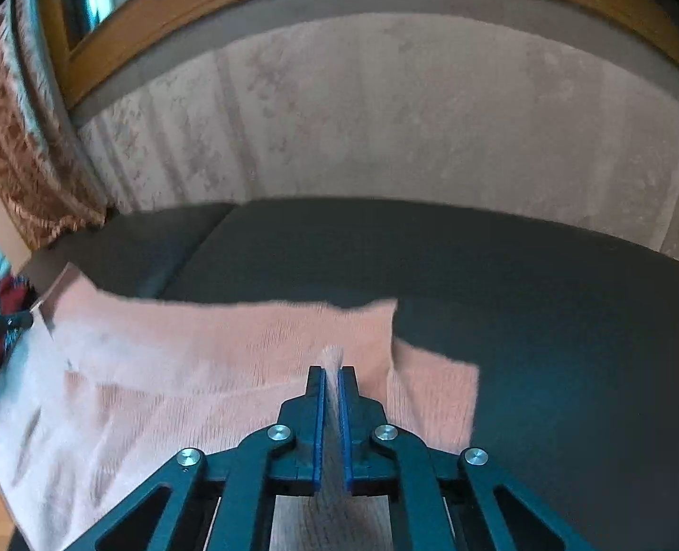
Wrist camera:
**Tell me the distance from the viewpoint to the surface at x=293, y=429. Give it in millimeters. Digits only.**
79

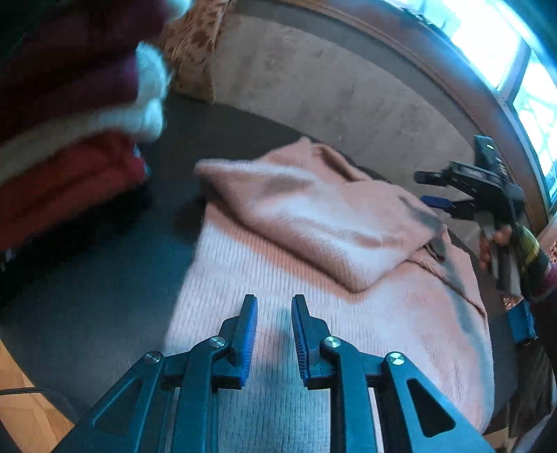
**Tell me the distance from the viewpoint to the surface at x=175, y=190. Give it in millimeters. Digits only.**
185

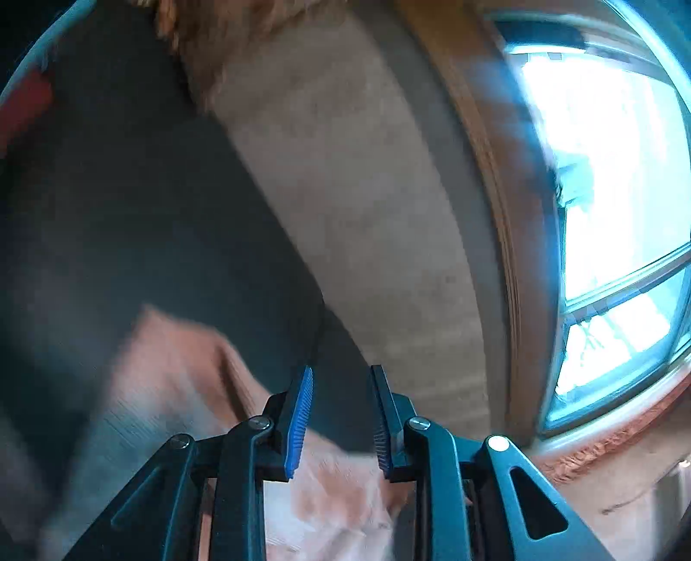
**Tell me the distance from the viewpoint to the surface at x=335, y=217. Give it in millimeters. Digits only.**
443

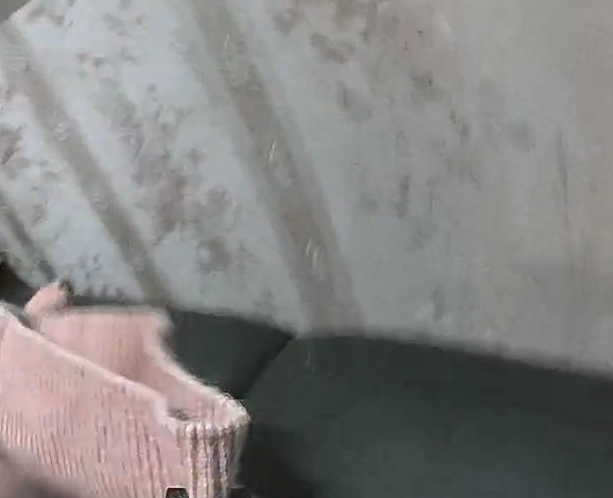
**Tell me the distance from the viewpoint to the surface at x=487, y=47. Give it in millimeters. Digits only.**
201

